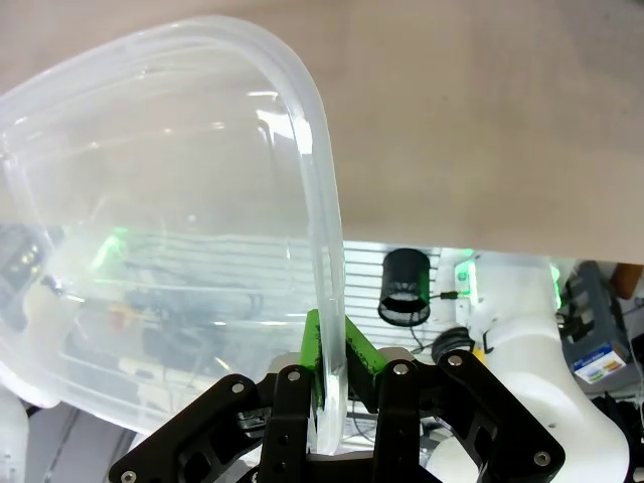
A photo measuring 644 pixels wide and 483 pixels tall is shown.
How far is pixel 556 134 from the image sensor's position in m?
0.264

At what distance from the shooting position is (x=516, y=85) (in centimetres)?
24.7

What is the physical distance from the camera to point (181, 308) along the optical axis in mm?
248

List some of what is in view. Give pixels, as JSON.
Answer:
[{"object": "basket", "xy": [152, 201]}]

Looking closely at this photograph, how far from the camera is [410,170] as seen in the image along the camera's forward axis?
0.324 meters

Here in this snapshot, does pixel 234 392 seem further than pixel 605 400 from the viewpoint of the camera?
No

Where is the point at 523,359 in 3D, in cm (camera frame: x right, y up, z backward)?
(23.8, -13.1, -37.4)

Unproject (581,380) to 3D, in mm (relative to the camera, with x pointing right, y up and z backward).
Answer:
(1144, -582, -1253)

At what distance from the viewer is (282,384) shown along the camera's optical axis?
0.342 ft

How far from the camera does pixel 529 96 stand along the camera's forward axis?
0.249m

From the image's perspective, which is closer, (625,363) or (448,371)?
(448,371)

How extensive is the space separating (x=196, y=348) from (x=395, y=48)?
0.881 ft

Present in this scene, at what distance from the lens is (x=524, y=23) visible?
0.211 meters

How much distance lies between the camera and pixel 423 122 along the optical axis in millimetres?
289

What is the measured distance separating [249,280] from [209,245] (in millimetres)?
34

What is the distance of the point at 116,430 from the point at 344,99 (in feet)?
11.581

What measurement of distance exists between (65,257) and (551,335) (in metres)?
0.528

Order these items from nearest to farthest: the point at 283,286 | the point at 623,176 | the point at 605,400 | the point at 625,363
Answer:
the point at 283,286
the point at 623,176
the point at 625,363
the point at 605,400
